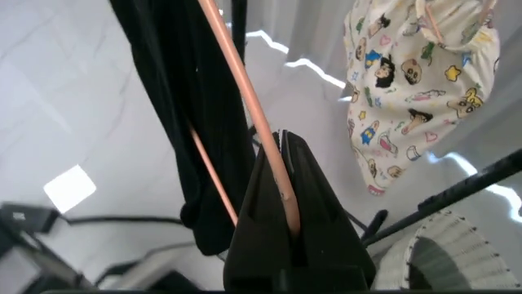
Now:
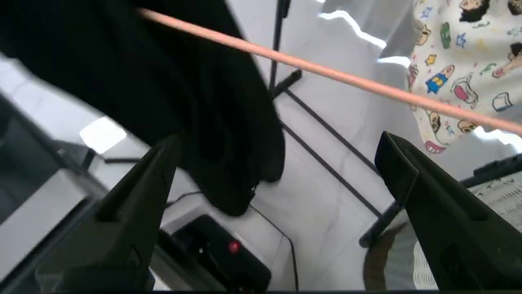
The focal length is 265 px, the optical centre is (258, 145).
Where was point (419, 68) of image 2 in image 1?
[355, 122]
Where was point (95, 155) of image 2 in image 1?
[58, 216]
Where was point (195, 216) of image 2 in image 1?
[161, 275]
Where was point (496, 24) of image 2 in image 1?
[399, 90]
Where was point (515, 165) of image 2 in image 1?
[447, 198]
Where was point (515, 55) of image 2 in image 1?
[414, 116]
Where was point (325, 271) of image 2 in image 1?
out of view
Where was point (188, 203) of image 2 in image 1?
[155, 260]
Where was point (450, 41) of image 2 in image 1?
[372, 102]
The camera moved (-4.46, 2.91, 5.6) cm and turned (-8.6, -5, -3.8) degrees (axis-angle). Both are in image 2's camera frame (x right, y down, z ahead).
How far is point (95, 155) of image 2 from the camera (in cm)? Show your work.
In image 1: (58, 216)
Lens distortion: small
Corrected for the turn = (58, 216) rotated by (8.6, 5, 3.8) degrees = (94, 160)
Parallax in y = 160 − 155 = 5 px, too small to triangulate
Depth ≈ 111.3 cm
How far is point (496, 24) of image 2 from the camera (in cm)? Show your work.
In image 1: (399, 90)
Lens distortion: too large to triangulate
Depth ≈ 39.8 cm
